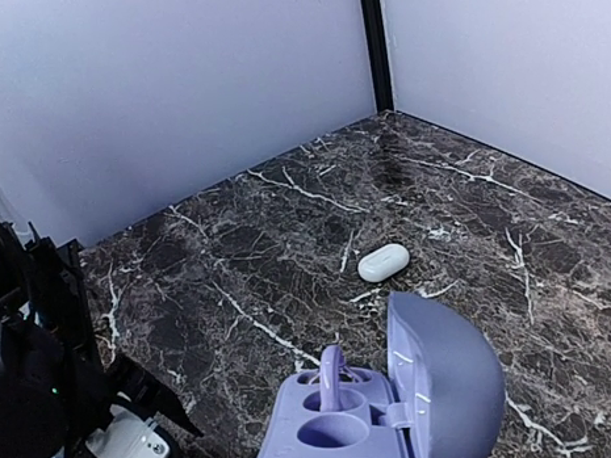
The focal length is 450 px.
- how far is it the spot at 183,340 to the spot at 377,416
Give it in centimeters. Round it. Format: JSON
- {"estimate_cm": 47}
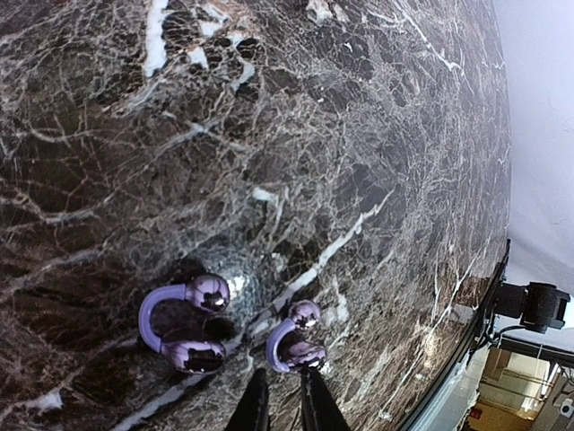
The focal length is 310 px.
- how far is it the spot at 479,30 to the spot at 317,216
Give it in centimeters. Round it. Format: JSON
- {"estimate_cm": 40}
